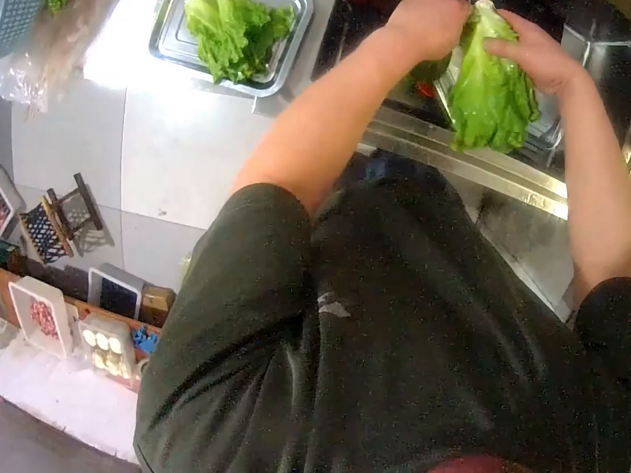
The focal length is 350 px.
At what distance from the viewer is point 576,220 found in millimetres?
298

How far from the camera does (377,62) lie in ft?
1.018

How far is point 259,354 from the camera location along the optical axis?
0.642 feet

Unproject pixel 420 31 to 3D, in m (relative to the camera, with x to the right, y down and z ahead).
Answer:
(0.112, -0.222, 0.321)

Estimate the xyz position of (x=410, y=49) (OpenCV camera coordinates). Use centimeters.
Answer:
(10.0, -19.7, 32.3)

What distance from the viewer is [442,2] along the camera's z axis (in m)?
0.327

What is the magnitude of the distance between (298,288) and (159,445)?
0.138 m

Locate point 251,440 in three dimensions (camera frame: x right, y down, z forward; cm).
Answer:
(-3.5, 10.8, 16.0)

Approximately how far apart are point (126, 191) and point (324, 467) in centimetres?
155.7

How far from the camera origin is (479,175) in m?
0.546

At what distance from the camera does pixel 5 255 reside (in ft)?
4.350

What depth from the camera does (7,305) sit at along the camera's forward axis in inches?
53.65

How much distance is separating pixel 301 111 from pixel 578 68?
0.300m

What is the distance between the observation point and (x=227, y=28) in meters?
0.436

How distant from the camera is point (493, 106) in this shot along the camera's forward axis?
0.353m
